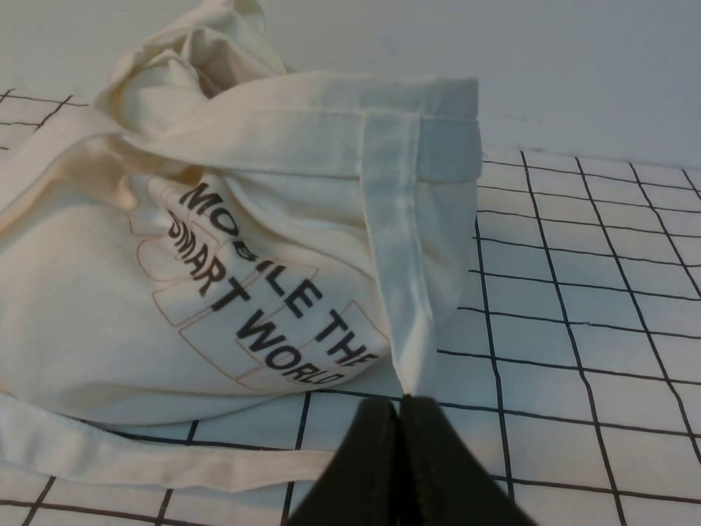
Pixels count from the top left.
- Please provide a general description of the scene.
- A crumpled, off-white fabric item with straps and dark printed lettering rests on a pale surface marked with a grid of black lines. A plain, pale background is visible behind it. Dark gripper fingers extend into view from the bottom edge of the photo.
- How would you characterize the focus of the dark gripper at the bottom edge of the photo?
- The gripper appears blurred and out of focus.
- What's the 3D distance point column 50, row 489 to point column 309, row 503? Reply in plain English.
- The distance is about 229 mm.
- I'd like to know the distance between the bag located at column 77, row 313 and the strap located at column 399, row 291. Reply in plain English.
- Roughly 121 mm in a straight line.
